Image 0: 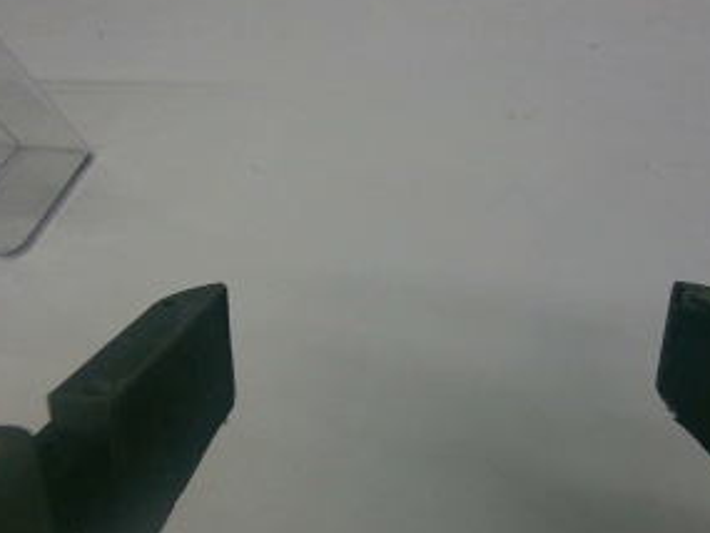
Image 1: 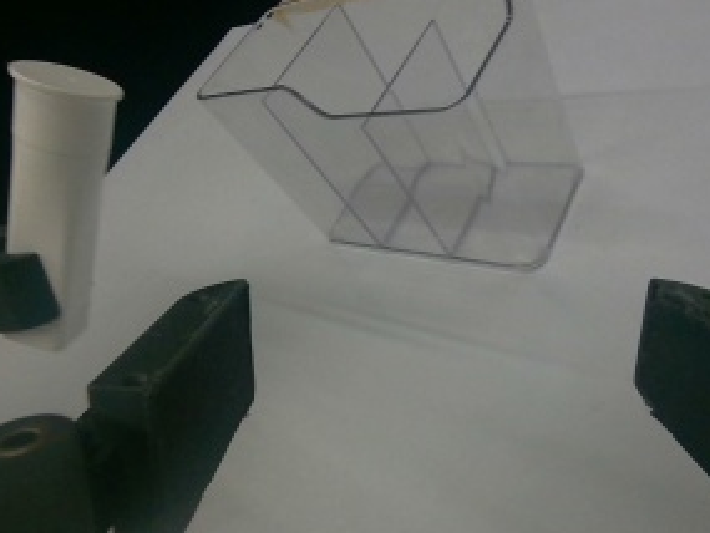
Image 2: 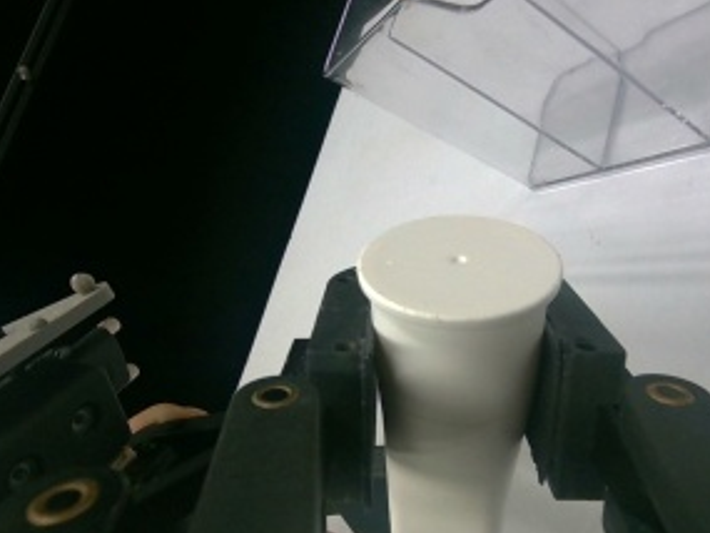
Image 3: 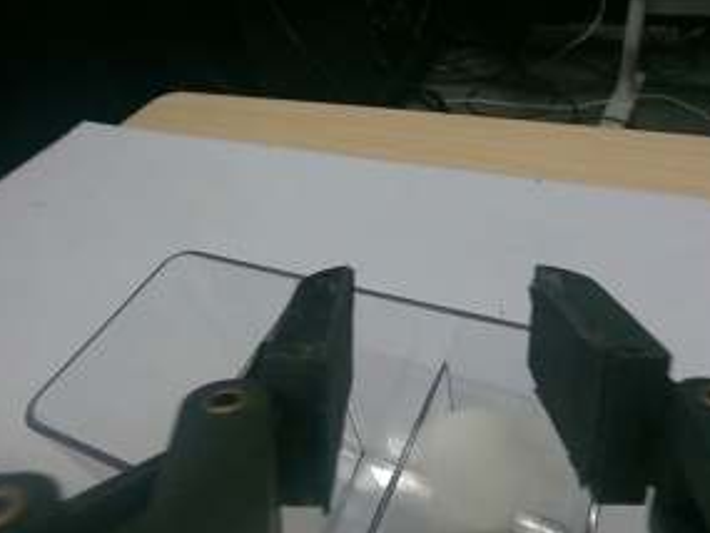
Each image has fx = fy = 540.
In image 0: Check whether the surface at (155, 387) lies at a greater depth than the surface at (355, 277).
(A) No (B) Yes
A
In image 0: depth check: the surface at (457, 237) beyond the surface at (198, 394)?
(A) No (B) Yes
B
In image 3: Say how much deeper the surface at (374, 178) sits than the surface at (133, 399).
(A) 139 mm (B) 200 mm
B
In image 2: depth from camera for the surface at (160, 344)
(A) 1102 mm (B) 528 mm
A
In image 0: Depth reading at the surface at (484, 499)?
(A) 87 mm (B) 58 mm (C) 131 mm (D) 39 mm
C
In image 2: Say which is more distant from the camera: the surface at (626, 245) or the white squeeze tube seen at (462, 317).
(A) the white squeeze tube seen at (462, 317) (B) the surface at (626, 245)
B
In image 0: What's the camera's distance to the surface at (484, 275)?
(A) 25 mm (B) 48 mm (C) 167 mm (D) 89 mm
C
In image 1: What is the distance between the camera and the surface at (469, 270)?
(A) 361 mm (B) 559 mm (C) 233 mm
C
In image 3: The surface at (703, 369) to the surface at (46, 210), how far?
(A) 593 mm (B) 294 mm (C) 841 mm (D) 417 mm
D
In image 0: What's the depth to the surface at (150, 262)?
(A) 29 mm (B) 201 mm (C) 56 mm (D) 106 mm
B
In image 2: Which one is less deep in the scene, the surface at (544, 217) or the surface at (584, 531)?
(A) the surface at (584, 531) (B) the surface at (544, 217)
A
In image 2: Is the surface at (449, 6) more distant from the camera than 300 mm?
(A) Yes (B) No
B
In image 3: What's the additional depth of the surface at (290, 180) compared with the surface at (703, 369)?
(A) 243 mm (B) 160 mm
B
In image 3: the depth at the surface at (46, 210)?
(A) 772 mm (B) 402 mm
B
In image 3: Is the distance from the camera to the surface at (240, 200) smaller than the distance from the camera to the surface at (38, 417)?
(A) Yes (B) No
B
